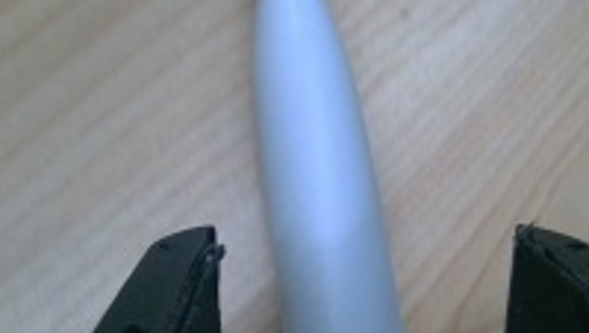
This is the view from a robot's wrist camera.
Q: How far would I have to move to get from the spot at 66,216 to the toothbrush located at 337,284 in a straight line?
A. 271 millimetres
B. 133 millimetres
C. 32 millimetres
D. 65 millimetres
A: D
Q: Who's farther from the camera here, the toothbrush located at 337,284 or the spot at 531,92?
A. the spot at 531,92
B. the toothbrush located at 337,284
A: A
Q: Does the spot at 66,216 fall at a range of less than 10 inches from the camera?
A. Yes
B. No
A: A
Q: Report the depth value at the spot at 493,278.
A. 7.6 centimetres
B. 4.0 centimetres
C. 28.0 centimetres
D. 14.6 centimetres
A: D
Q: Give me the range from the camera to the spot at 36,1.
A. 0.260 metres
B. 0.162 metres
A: B
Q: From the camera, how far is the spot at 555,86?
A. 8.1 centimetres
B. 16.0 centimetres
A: B
